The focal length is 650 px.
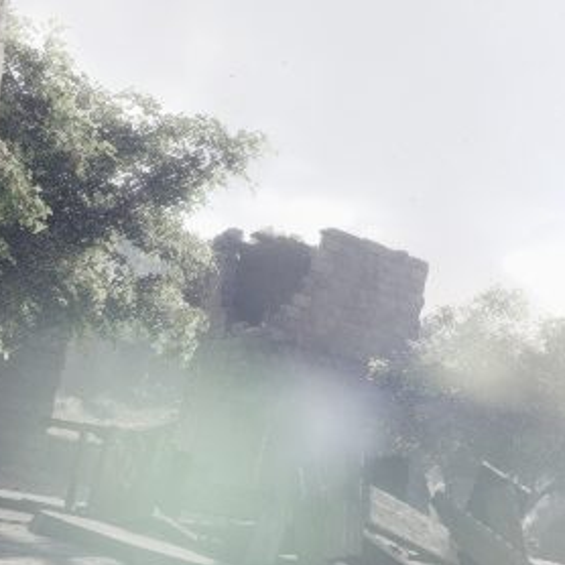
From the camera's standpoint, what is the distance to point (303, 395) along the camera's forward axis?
20.7 m

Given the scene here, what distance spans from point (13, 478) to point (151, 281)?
530 cm

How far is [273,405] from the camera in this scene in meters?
20.3

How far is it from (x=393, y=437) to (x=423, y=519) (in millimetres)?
13612

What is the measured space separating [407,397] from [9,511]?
65.6ft

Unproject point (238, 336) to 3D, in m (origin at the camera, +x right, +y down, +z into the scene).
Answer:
(-1.20, 1.85, 21.18)

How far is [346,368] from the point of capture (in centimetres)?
2143

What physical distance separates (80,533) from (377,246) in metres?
19.7

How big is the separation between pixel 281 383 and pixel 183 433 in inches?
213

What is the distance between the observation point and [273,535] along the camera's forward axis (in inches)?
135

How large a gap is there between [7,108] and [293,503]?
8293 millimetres

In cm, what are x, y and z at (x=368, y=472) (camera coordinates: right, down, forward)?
(87, 189, 618)

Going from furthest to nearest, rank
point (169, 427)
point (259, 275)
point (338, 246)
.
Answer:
1. point (169, 427)
2. point (259, 275)
3. point (338, 246)

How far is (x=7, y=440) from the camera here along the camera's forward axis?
17567 mm

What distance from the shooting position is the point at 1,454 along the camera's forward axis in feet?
57.3

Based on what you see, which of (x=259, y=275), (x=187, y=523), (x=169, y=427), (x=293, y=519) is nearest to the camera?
(x=293, y=519)

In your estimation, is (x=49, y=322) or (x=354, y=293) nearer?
(x=49, y=322)

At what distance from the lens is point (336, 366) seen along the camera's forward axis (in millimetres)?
21288

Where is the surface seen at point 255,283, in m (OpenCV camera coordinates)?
(-0.84, 0.24, 26.59)

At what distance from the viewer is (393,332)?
22290 mm

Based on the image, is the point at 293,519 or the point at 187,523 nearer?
the point at 293,519

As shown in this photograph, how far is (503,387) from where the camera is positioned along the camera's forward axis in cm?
1423

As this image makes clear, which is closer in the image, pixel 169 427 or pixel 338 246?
pixel 338 246
